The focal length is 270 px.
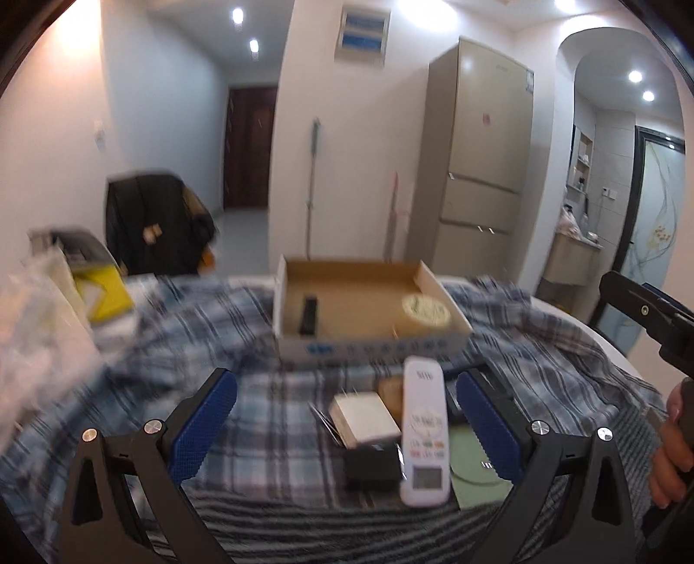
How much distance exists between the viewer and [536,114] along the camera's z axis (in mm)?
1177

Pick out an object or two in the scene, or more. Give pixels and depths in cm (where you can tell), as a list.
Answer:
- small white box [363,419]: 20.5 cm
- white remote [424,430]: 19.5 cm
- cardboard box [443,300]
- green pouch [477,469]: 16.5 cm
- round cream tin [424,313]: 31.8 cm
- black block [372,467]: 15.9 cm

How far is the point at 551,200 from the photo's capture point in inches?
52.20

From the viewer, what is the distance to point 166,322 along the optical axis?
285mm

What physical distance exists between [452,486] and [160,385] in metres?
0.273

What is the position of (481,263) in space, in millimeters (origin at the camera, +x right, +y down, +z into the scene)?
(797, -177, 1427)

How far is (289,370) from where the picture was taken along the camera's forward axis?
27.9cm

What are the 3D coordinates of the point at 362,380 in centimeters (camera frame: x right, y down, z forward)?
(1.6, 8.9, 26.2)

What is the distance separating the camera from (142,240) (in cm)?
106.7

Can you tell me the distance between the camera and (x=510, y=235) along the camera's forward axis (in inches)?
53.39

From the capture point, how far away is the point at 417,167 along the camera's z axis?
1588mm

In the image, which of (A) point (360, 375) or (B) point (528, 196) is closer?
(A) point (360, 375)

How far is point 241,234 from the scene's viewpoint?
2964 millimetres

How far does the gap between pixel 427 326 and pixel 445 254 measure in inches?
47.37

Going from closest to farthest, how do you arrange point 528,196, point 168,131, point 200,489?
point 200,489 < point 528,196 < point 168,131

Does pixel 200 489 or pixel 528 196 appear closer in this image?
pixel 200 489

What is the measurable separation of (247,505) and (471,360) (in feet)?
1.006

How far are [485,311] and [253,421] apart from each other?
1.286ft
